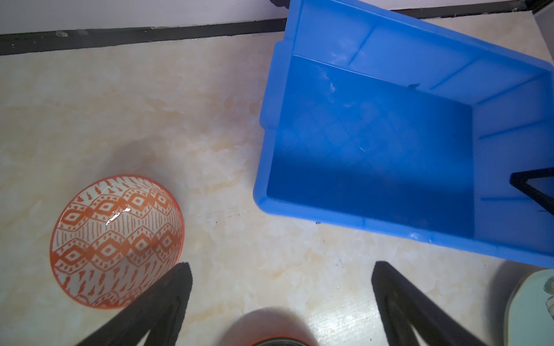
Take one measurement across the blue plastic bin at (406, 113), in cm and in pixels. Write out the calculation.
Physical size ≈ 24.4 cm
Opposite edges: (398, 236), (439, 27)
Size in the image = sqrt((439 - 398)^2 + (236 - 27)^2) = 213 px
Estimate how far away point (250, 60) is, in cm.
30.2
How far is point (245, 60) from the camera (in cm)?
30.1
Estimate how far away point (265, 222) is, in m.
0.27
